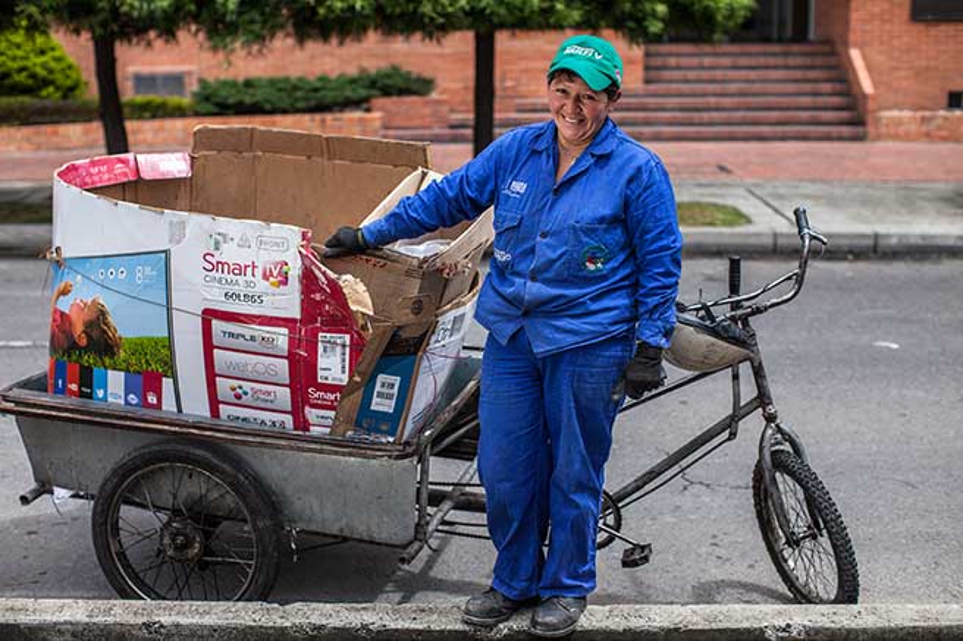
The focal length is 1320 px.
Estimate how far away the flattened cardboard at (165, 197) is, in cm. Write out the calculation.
Endpoints: (133, 196), (190, 196)
Actual size: about 21.8 cm
Apparent size = 190 - 133 = 57 px
Distance from the camera = focal length * actual size / apparent size = 1320 * 21.8 / 57 = 504.8 cm
